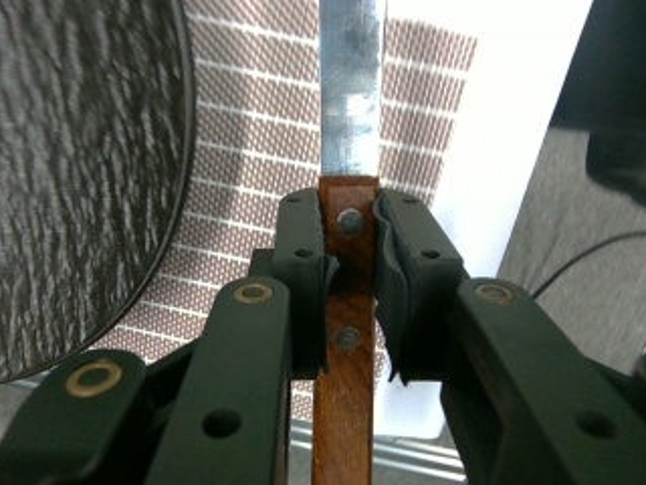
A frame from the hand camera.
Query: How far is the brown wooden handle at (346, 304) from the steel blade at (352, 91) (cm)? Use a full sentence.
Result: The brown wooden handle at (346, 304) and the steel blade at (352, 91) are 4.7 centimeters apart.
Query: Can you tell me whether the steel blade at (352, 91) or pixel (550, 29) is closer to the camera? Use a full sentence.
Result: The nearer to the camera, of the steel blade at (352, 91) and pixel (550, 29), is the steel blade at (352, 91).
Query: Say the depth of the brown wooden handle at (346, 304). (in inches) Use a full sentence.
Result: From the lens, the brown wooden handle at (346, 304) is about 4.0 inches away.
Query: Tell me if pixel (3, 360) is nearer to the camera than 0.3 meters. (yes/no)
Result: yes
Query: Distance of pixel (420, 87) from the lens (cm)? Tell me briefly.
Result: Pixel (420, 87) is at a depth of 14.3 centimeters.
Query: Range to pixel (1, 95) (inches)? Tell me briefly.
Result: The camera is separated from pixel (1, 95) by 5.4 inches.
